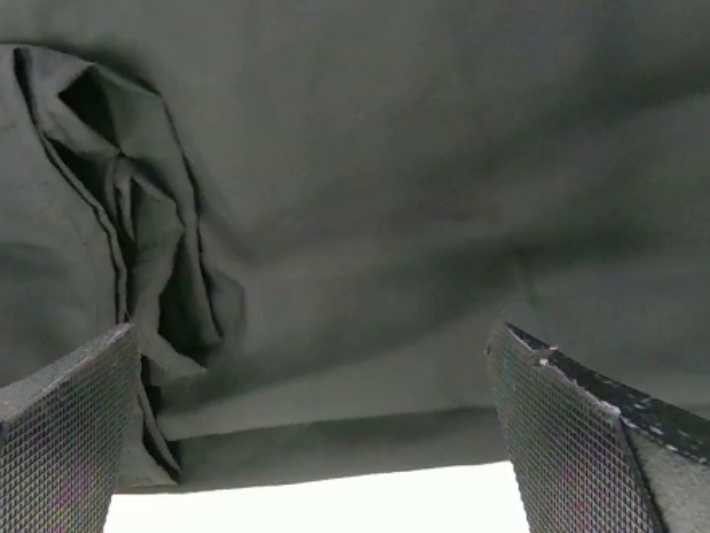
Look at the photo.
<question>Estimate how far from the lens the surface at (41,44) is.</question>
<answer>26.4cm</answer>
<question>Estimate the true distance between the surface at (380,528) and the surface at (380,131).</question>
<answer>16.4cm</answer>
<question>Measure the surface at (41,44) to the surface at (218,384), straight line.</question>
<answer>16.7cm</answer>
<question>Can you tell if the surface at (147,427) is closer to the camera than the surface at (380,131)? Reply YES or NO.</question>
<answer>NO</answer>
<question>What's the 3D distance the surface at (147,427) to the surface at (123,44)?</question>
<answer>16.8cm</answer>
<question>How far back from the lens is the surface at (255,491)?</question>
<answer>28.4cm</answer>
